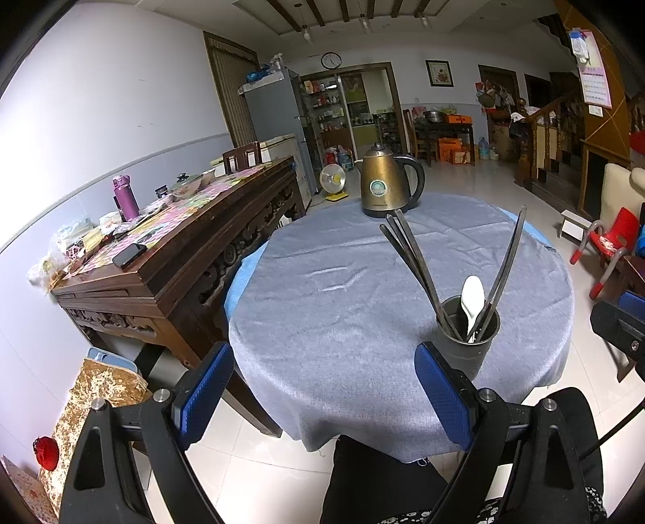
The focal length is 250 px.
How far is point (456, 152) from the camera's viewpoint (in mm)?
3313

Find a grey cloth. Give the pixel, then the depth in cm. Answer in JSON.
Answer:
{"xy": [334, 290], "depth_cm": 49.7}

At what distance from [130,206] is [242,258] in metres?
0.521

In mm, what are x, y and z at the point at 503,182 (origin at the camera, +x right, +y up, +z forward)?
(2402, 1243, 2447)

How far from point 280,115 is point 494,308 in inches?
123.41

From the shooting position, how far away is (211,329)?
52.5 cm

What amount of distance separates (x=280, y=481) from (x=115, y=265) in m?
0.840

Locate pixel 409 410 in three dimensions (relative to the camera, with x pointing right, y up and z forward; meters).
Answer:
(0.111, -0.169, 0.266)

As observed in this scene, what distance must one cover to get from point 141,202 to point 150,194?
10.7 centimetres

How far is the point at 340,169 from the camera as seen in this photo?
267.6 cm

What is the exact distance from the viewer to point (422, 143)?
3.689m

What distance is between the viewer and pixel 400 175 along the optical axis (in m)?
0.679

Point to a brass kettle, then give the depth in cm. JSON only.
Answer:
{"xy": [381, 186], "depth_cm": 68.3}

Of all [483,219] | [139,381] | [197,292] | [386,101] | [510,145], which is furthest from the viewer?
[386,101]

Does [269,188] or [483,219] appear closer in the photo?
[483,219]

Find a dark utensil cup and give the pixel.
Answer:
[467, 339]

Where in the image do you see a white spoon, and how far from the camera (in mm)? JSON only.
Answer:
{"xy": [471, 300], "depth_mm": 257}

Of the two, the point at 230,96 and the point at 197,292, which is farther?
the point at 230,96

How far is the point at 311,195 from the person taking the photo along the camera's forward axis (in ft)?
9.851

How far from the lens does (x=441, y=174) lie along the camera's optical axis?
3.005m

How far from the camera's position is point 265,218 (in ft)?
2.812

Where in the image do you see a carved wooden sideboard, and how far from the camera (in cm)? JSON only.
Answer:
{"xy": [169, 250], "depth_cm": 40.6}
